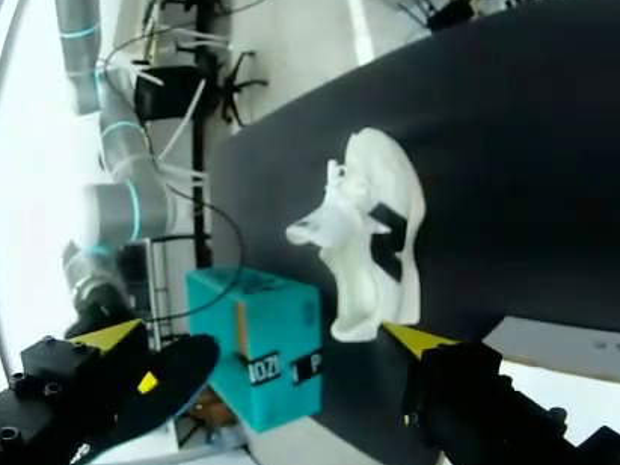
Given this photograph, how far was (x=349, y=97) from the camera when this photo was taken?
50.7cm

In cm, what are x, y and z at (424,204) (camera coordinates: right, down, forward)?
(15.7, -3.5, 41.4)

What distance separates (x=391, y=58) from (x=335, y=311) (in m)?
0.444

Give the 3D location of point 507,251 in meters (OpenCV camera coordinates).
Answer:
(0.233, 0.026, 0.323)

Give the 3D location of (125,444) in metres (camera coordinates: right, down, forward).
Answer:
(-1.872, 2.398, 2.480)

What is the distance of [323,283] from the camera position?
602 millimetres

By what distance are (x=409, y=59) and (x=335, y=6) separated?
1526mm

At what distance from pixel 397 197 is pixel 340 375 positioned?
1.200ft

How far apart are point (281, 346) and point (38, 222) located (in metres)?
3.078

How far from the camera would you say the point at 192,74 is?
1877 mm

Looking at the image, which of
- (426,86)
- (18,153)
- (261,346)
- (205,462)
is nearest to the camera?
(426,86)

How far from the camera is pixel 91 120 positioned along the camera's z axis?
2517 millimetres

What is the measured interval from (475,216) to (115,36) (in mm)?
3818

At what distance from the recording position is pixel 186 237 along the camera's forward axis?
3203 mm

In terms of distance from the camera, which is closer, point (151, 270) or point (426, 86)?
point (426, 86)

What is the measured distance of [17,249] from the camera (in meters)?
2.123

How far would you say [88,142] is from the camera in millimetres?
2526

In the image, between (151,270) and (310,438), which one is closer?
(310,438)

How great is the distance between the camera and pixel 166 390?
0.273 m

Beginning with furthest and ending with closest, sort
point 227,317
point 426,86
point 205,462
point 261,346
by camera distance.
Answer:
point 205,462, point 227,317, point 261,346, point 426,86

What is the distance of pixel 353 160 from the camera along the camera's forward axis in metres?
0.433

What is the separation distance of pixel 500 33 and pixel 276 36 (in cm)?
214.3

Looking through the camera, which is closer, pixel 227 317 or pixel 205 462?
pixel 227 317
